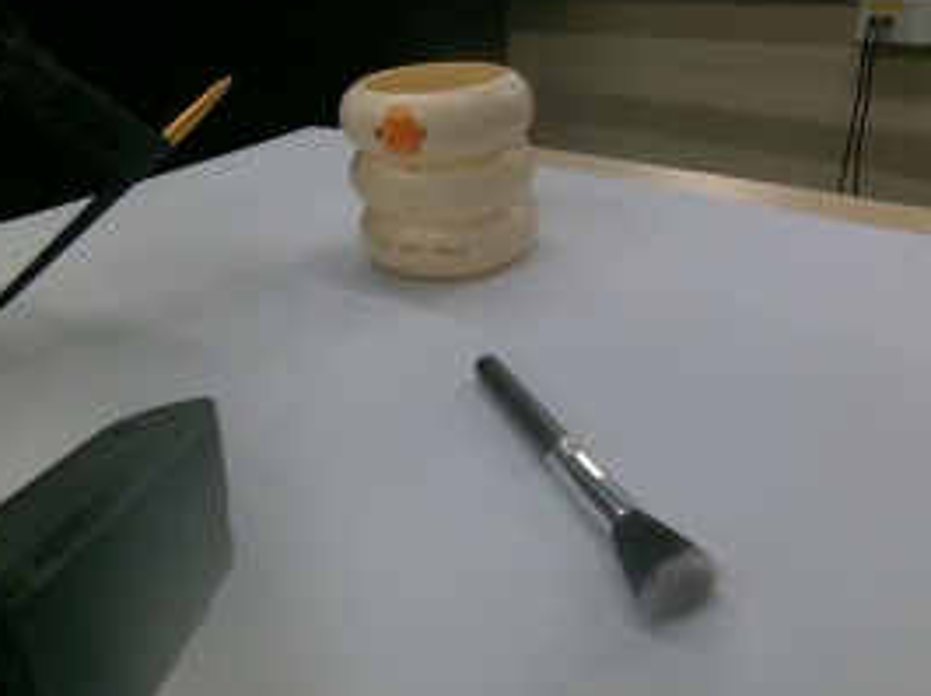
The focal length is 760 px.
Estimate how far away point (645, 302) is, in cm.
37.9
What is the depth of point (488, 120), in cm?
37.4
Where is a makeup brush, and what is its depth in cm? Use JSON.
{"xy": [666, 564], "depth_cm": 20.7}
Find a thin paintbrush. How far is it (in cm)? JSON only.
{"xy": [183, 124], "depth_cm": 35.2}
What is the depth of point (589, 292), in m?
0.393
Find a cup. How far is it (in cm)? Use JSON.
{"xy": [435, 117], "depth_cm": 36.3}
